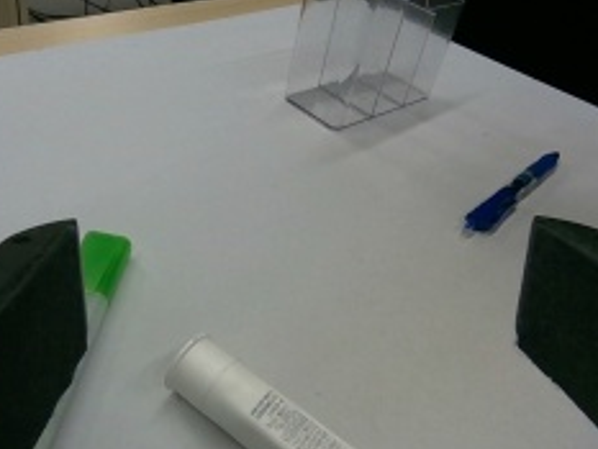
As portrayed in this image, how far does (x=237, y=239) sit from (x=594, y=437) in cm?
19.0

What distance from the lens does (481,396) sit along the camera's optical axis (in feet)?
0.847

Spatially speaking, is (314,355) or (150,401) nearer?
(150,401)

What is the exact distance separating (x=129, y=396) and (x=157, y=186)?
0.142 metres

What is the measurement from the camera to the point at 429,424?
0.790ft

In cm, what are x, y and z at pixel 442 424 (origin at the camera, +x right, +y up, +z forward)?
(6.0, -8.4, 24.2)

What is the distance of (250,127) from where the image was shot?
0.401 metres

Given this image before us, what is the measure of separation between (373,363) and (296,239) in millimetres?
86

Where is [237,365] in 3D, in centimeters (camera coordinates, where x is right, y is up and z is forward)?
(-2.4, -5.5, 21.6)

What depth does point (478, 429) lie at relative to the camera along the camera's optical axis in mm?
244

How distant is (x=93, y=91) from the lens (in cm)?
39.9

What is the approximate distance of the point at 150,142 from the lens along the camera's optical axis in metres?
0.361

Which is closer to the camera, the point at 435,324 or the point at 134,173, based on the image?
the point at 435,324

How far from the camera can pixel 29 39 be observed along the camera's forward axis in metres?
0.486

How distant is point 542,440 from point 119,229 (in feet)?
0.734

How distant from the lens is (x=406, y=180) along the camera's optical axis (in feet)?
1.265

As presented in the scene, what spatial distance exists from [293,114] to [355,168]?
0.077 metres

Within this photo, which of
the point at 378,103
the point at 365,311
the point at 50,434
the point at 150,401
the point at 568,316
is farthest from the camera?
the point at 378,103

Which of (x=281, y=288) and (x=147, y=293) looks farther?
(x=281, y=288)

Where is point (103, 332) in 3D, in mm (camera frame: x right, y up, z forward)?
(-86, -48, 242)

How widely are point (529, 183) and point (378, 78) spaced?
0.132 metres

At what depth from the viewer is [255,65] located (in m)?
0.484

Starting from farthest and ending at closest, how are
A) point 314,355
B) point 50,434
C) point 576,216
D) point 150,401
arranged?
point 576,216 → point 314,355 → point 150,401 → point 50,434
